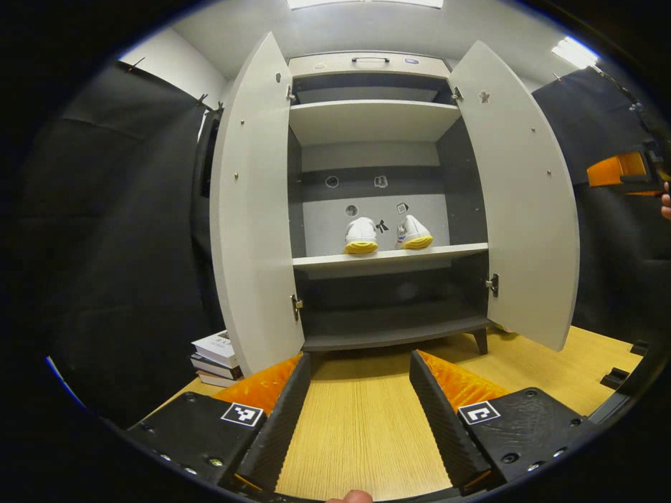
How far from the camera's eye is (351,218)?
0.747m

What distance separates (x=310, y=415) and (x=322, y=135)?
84.5cm

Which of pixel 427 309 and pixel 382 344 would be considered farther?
pixel 427 309

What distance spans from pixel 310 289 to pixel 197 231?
0.577m

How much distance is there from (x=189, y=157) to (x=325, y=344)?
3.514 ft

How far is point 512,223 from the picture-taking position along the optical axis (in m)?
0.353

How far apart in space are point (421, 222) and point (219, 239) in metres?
0.651

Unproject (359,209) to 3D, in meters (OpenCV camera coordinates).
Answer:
(0.077, -0.157, 0.739)

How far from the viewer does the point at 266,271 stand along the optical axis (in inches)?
14.11

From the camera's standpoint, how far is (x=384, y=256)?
454mm

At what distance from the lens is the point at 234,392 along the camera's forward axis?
89 mm

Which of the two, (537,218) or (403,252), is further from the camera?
(403,252)

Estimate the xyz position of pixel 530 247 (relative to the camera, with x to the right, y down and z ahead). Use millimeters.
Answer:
(352, -10, 307)

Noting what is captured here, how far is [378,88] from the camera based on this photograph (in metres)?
0.578

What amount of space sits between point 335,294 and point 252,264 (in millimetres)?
484

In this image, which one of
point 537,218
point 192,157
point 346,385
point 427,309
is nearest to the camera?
point 537,218

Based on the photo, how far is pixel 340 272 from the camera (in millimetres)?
750

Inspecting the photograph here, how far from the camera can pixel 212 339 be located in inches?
21.51

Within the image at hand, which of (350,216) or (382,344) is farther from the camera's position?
(350,216)

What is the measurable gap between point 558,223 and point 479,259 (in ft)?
0.932

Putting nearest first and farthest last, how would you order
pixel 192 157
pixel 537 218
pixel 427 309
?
1. pixel 537 218
2. pixel 427 309
3. pixel 192 157

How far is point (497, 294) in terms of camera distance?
0.423 metres

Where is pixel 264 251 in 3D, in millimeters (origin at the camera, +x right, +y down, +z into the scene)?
(-116, 0, 359)
